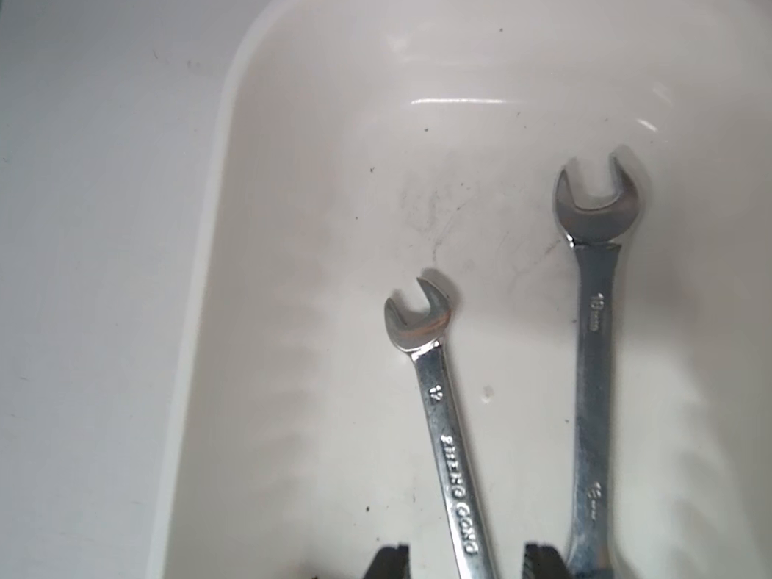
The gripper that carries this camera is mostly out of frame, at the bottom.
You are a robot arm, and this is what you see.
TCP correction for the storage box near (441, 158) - left: 1cm, up: 4cm
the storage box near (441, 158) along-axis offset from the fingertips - 13cm
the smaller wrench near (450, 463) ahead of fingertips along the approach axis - 8cm
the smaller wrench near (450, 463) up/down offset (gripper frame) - down: 5cm
